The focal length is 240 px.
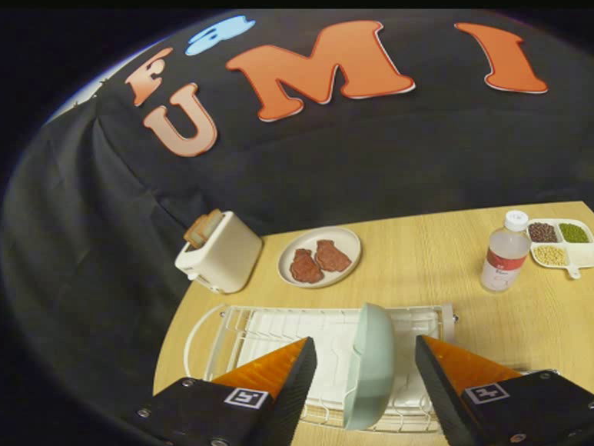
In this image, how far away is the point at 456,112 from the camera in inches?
12.91

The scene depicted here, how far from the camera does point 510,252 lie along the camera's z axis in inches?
7.58

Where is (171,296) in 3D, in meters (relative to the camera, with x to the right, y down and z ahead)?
(-0.519, 0.264, 0.802)

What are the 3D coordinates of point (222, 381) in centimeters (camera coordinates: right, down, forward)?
(-4.0, 7.2, 8.8)

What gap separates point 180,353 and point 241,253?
0.33 metres

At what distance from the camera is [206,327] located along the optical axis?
516 mm

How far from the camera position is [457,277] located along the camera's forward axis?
311 millimetres

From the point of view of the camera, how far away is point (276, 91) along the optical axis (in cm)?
42.7

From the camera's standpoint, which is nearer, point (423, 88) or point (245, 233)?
point (423, 88)

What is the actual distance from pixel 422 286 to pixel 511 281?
15.5 centimetres

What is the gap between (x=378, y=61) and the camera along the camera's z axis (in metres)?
0.33

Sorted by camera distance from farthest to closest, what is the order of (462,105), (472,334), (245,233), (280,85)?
(245,233) → (280,85) → (462,105) → (472,334)

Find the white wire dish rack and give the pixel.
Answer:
(225,337)

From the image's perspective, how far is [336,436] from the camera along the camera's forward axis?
221 millimetres

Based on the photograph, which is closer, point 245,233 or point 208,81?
point 208,81

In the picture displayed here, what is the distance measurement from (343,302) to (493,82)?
51.2 cm

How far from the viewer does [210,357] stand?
0.38 m

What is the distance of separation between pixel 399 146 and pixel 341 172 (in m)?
0.14
